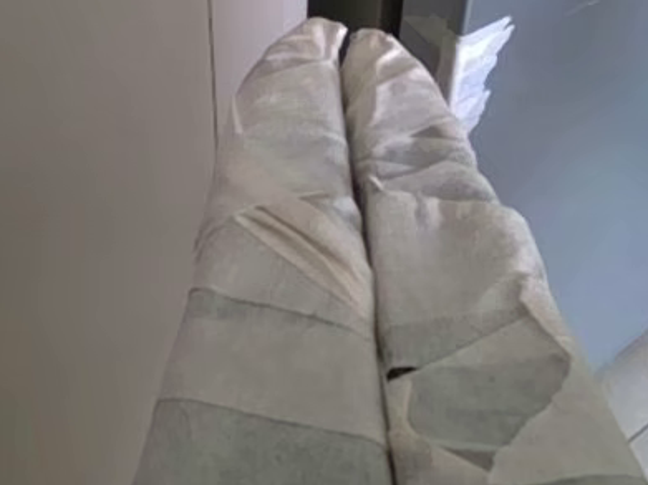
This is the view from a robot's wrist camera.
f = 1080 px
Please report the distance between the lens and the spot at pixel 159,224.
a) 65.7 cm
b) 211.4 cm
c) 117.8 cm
a
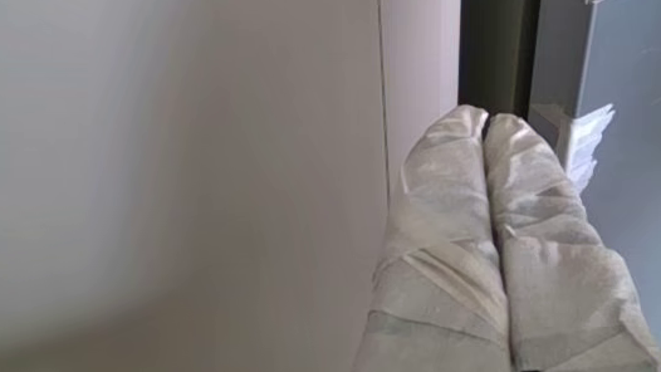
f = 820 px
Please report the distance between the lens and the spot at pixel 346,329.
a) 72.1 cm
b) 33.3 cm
a
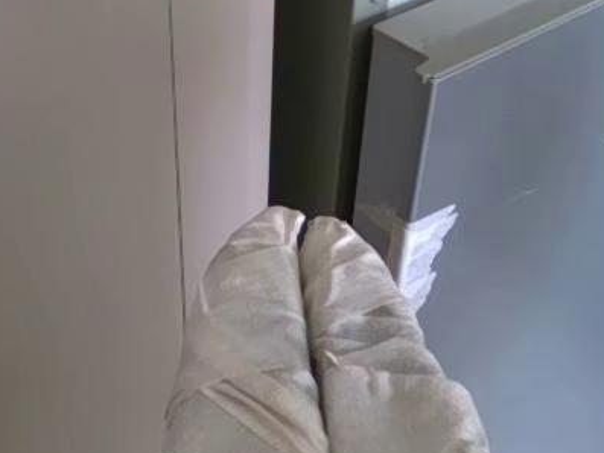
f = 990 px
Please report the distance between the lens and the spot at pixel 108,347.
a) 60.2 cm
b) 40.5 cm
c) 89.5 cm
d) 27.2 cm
a
